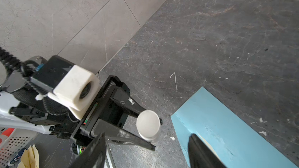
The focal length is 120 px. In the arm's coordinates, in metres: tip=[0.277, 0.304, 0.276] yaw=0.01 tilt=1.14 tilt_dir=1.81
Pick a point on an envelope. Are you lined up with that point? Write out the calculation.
Envelope: pixel (242, 129)
Where the gripper would land if lowered vertically: (156, 141)
Gap right in the picture ≈ 0.113 m
Gap up in the picture ≈ 0.037 m
Picture right, in the arm's axes = (cos(yaw), sin(yaw)) = (cos(0.01), sin(0.01)) = (1.000, 0.010)
Picture up, in the arm's axes = (-sin(yaw), cos(yaw)) = (-0.010, 1.000)
Move = gap right × picture right + gap up × picture up = 0.113 × (1.000, 0.010) + 0.037 × (-0.010, 1.000) = (0.113, 0.038) m
New position = tip + move = (0.277, 0.304) + (0.113, 0.038) = (0.390, 0.342) m
Length of the move = √(0.113² + 0.038²) = 0.119 m
Lined up (within 0.02 m)? 0.119 ≥ 0.02, so no
